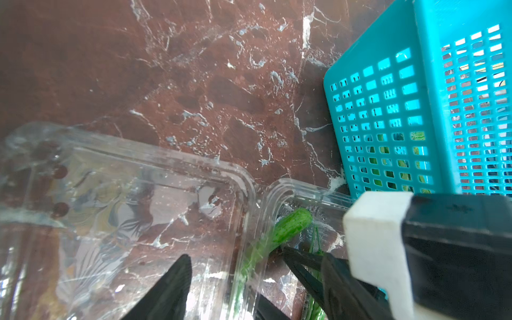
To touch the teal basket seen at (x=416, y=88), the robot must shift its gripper 0.10 metres to the right, 0.07 metres up and 0.06 metres forward.
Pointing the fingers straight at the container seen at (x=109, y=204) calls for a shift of 0.10 metres to the left and 0.01 metres up.
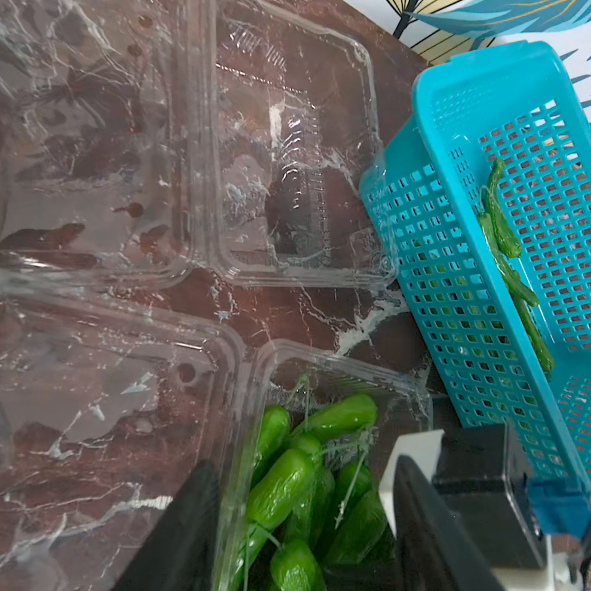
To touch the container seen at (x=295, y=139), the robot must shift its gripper 0.01 metres to the left, 0.01 metres up and 0.26 metres forward.
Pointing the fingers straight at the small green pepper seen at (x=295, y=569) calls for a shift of 0.00 metres to the left and 0.13 metres down.
